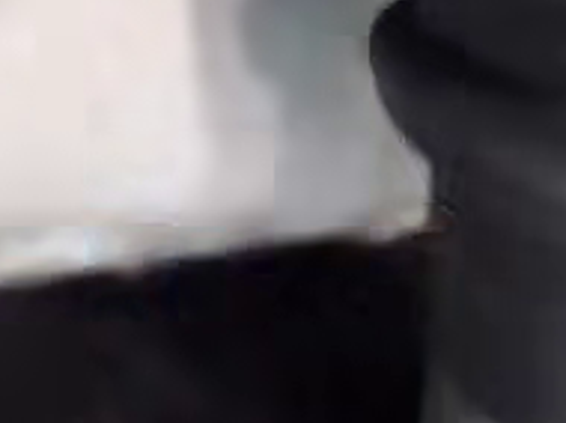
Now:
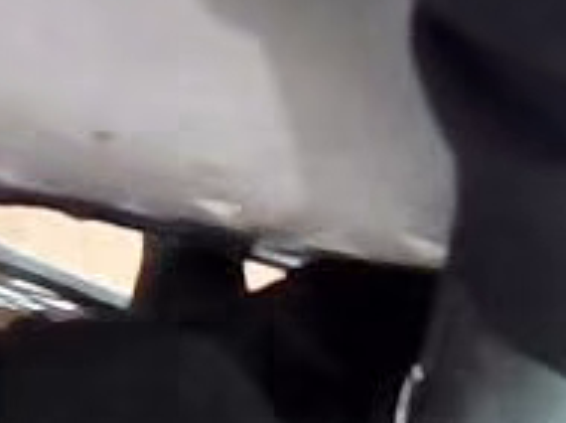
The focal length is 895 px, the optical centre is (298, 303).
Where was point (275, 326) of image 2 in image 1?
moved
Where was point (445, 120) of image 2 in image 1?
on the gripper
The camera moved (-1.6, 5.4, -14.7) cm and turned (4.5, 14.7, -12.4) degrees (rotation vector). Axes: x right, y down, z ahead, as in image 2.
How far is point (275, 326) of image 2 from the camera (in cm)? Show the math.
In image 1: it moved, so can't triangulate
Depth ≈ 10.2 cm
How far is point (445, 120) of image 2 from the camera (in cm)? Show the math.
In image 1: it moves with the camera, so can't triangulate
Depth ≈ 6.6 cm
